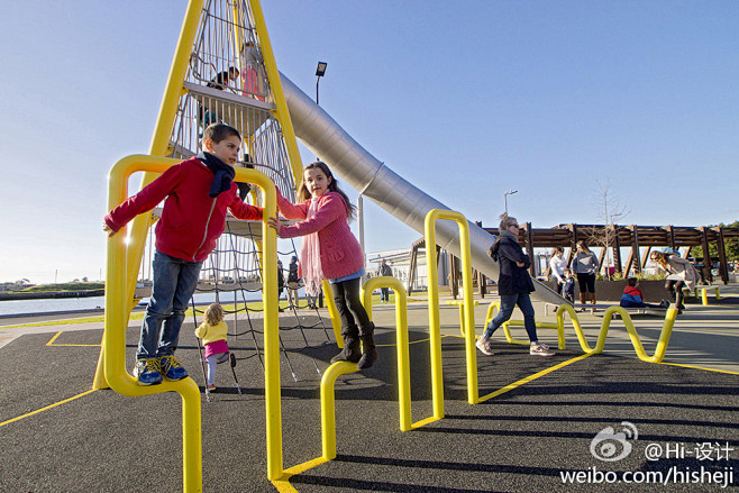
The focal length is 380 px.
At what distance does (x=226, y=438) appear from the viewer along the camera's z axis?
252cm

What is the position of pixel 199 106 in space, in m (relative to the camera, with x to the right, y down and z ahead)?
(-2.15, -1.77, 4.74)

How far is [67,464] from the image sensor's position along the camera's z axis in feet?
7.29

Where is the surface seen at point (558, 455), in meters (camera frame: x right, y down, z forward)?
(1.07, 1.18, 2.12)

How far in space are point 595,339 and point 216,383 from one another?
212 inches

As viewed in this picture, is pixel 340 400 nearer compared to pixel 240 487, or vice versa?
pixel 240 487

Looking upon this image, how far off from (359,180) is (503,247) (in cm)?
501

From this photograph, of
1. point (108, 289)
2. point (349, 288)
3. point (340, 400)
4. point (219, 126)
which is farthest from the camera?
point (340, 400)

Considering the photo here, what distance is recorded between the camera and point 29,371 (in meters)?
4.85

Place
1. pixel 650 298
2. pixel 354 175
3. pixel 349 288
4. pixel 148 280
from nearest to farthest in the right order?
pixel 349 288
pixel 148 280
pixel 354 175
pixel 650 298

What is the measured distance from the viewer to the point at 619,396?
3.06 metres

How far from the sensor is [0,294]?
5572 centimetres

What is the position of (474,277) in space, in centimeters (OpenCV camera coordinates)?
(592, 177, 2112)

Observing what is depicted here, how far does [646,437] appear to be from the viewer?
231cm

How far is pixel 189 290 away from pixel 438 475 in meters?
1.73

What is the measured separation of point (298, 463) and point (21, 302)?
6761 cm

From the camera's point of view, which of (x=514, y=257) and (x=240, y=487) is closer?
(x=240, y=487)

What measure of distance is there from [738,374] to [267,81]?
6.38 metres

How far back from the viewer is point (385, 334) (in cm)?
721

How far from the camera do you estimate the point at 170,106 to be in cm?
421

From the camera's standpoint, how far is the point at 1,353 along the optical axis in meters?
6.38

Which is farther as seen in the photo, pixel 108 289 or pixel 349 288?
pixel 349 288

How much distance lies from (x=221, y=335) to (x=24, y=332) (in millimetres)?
9020
